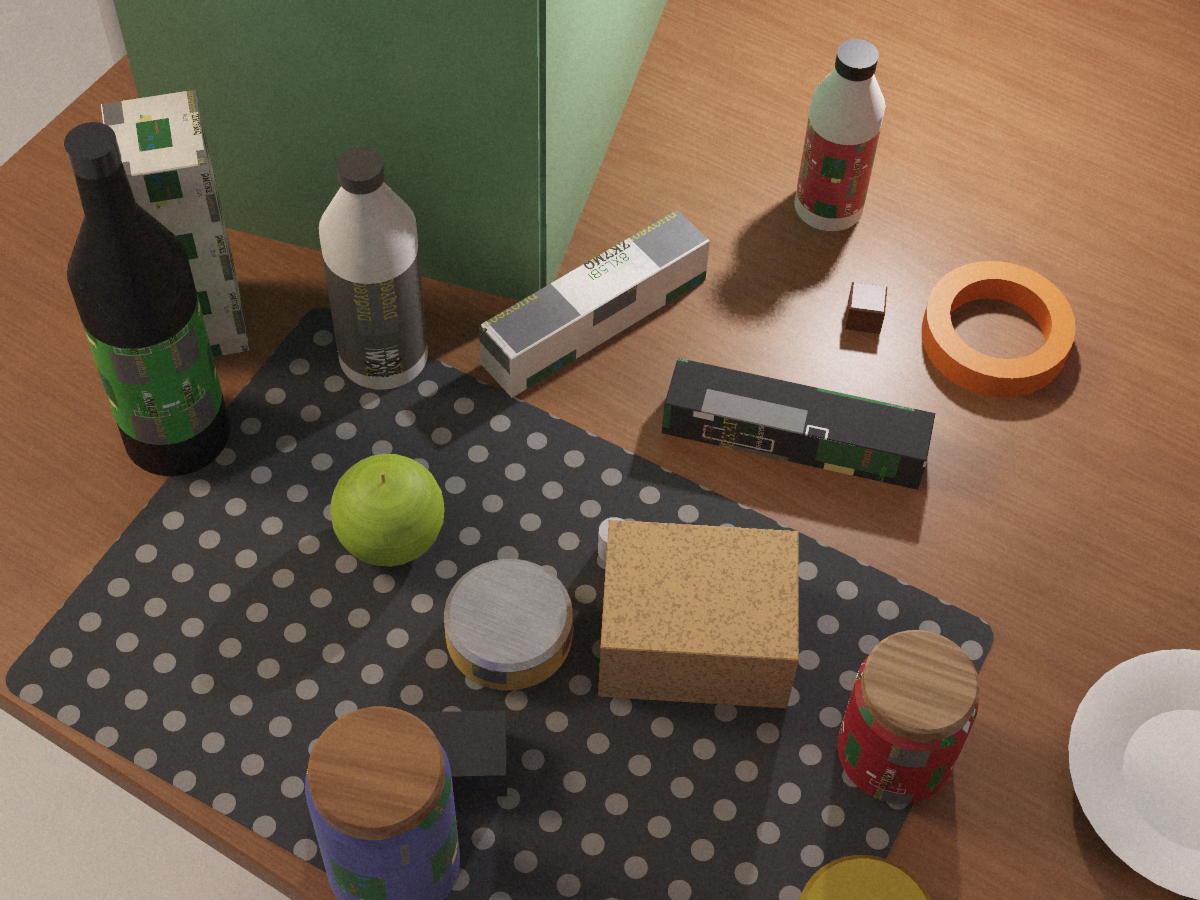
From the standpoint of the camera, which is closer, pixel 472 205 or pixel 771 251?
pixel 472 205

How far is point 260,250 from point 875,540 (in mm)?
523

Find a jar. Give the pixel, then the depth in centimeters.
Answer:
(383, 807), 100.5 centimeters

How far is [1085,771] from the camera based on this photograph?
1171 mm

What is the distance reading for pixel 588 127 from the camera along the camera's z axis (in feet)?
4.536

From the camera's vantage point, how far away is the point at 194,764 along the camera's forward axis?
3.852 ft

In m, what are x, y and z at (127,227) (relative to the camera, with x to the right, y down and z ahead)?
(-0.288, -0.136, 1.114)

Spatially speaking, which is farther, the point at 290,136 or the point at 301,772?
the point at 290,136

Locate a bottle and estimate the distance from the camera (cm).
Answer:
(142,317), 114.9 cm

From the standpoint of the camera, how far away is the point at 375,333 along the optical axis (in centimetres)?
128.7

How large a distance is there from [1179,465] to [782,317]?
310mm

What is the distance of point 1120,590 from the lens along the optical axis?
126.3cm

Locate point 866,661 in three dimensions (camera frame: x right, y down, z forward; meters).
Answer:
(0.162, 0.129, 1.111)

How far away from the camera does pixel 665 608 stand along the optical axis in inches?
45.93

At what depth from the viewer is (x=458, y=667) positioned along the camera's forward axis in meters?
1.210

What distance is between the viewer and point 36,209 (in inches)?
56.40

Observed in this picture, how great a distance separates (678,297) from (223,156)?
357mm

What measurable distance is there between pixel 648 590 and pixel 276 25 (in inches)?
17.81

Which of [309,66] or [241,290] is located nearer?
[309,66]
